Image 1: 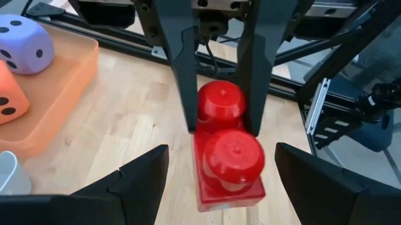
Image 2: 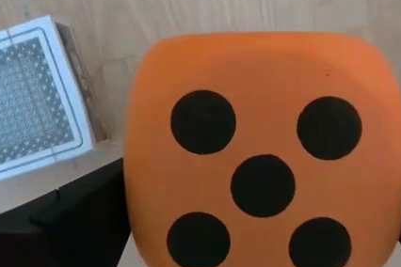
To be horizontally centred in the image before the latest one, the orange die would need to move right.
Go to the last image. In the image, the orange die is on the right.
